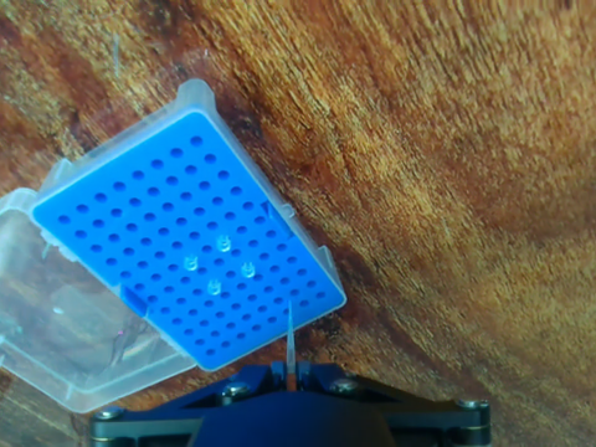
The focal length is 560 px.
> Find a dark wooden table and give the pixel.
(483, 186)
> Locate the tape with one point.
no tape in this image
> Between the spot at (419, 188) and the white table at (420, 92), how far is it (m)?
not in this picture
